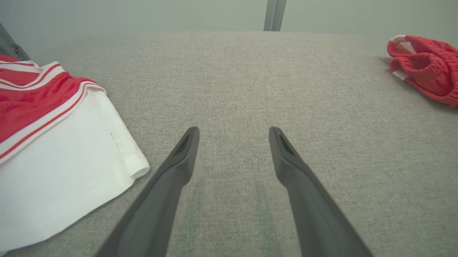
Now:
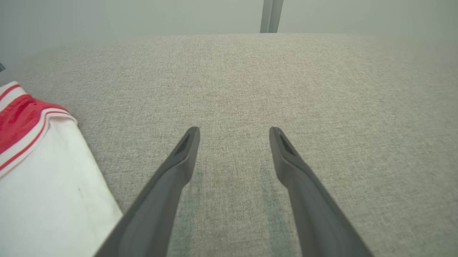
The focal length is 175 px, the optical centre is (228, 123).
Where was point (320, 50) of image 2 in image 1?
[308, 47]
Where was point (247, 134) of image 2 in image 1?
[236, 107]
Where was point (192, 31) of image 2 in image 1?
[199, 28]
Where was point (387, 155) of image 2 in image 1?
[345, 127]
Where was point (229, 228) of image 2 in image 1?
[215, 166]
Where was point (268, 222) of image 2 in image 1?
[244, 164]
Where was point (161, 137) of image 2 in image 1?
[170, 106]
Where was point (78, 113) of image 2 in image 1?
[106, 88]
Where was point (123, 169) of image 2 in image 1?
[141, 126]
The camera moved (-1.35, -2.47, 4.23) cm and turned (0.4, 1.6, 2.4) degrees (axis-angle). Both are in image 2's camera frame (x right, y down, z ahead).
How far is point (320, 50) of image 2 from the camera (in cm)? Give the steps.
In image 1: (308, 47)
Lens distortion: small
With the camera's turn undone = (308, 47) rotated by (-0.4, -1.6, -2.4) degrees = (299, 46)
Disparity in x = 299 - 320 = -21 px
Pixels from centre = 299 - 228 = 71 px
Depth = (focal length · move right - pixels from centre · move ahead) / disparity = (175 · (-1.35) - 71 · 4.23) / (-21) = (-236.25 - 300.33) / (-21) = -536.58 / (-21) = 25.6 cm
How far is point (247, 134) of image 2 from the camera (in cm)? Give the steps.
In image 1: (236, 107)
Lens distortion: small
With the camera's turn undone = (236, 107) rotated by (-0.4, -1.6, -2.4) degrees = (230, 108)
Disparity in y = 108 - 134 = -26 px
Pixels from centre = 108 - 123 = -15 px
Depth = (focal length · move down - pixels from centre · move ahead) / disparity = (175 · (-2.47) - (-15) · 4.23) / (-26) = (-432.25 - (-63.45)) / (-26) = -368.8 / (-26) = 14.2 cm
